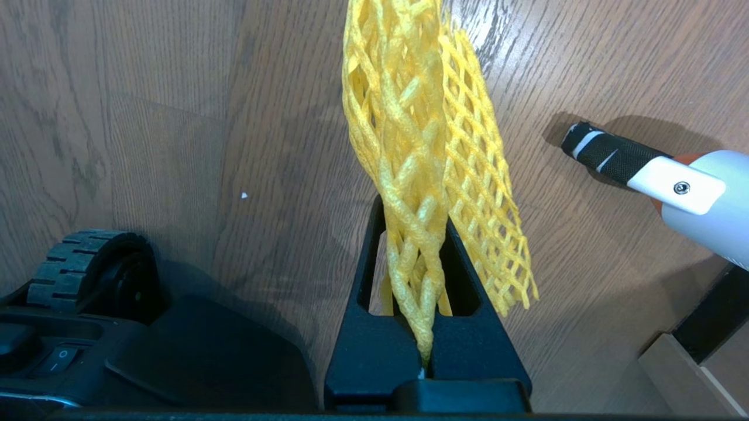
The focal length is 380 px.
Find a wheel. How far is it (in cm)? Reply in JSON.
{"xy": [92, 249], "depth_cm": 39.7}
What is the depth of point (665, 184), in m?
0.289
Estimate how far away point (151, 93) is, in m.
0.399
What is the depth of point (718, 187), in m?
0.272
